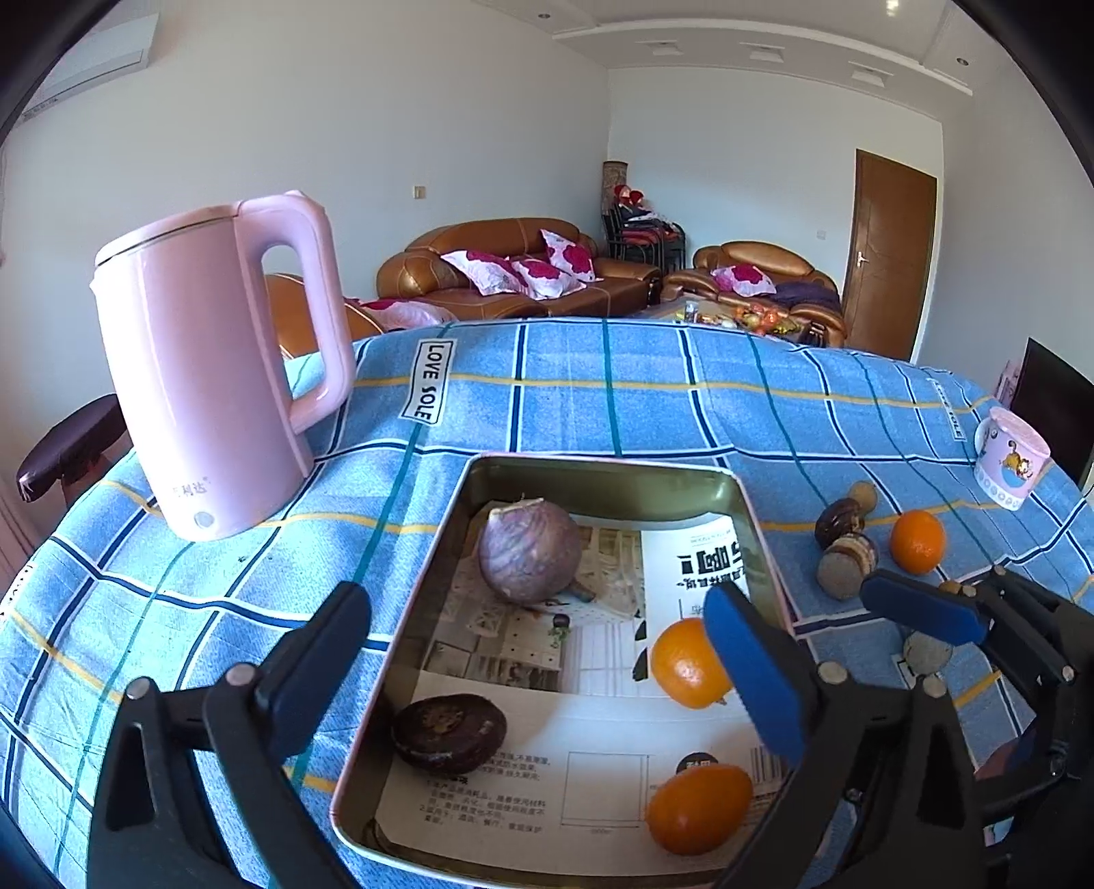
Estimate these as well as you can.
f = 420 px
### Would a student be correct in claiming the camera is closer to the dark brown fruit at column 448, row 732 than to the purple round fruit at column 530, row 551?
Yes.

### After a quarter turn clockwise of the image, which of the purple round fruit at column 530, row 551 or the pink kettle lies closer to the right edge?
The pink kettle.

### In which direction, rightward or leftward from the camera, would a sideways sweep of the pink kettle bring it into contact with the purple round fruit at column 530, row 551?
Rightward.

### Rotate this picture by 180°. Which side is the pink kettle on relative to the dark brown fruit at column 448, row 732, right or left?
Right.

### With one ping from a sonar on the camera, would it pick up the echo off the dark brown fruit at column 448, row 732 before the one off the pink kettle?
Yes.

